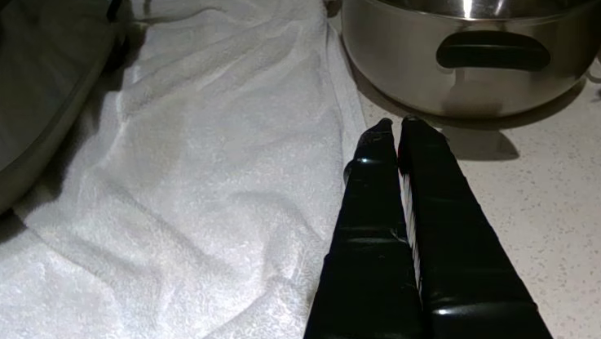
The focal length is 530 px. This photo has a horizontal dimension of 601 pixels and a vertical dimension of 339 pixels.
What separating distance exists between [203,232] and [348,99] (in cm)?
18.5

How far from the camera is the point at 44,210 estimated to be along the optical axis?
41.7 centimetres

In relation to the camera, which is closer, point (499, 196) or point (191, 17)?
point (499, 196)

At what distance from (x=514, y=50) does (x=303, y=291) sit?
0.204 m

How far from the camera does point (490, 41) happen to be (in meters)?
0.332

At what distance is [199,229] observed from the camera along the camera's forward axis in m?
0.396

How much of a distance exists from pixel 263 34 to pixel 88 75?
181 mm

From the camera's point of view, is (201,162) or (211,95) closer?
(201,162)

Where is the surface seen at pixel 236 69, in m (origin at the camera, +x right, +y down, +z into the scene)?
(-0.062, -0.100, 0.533)

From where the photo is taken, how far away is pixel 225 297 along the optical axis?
353 mm

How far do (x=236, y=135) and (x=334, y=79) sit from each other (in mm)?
115

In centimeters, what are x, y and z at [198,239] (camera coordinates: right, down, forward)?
(-7.1, 4.9, 38.9)

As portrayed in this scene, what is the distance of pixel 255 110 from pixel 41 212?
0.614 ft

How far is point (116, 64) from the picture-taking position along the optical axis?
0.533 m

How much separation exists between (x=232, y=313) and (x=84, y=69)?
24.8 centimetres

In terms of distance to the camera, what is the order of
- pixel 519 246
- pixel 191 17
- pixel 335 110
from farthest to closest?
pixel 191 17 > pixel 335 110 > pixel 519 246

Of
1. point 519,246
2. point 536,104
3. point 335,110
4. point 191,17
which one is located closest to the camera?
point 519,246

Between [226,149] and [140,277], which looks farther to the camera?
[226,149]

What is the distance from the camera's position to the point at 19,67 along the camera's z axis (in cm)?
37.1

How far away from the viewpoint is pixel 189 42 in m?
0.564

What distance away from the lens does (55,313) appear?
361mm

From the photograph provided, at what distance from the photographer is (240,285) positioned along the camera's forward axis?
1.170 ft

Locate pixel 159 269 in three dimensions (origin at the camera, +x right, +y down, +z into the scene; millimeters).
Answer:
(-95, 67, 375)
